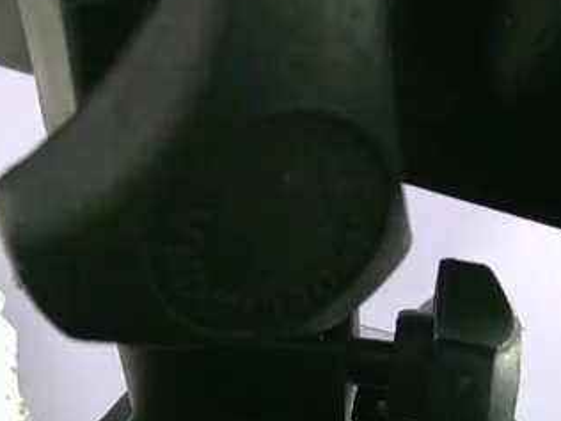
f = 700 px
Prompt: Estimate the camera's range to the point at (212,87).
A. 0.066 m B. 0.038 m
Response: A. 0.066 m

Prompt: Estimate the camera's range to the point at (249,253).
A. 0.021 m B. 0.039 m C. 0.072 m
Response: C. 0.072 m

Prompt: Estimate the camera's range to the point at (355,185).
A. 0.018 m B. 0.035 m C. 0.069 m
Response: C. 0.069 m

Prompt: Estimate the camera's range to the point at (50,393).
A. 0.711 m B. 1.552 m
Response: A. 0.711 m

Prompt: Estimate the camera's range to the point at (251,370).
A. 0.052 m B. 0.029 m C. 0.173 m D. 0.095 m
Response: D. 0.095 m

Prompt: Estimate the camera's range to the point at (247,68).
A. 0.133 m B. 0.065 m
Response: B. 0.065 m

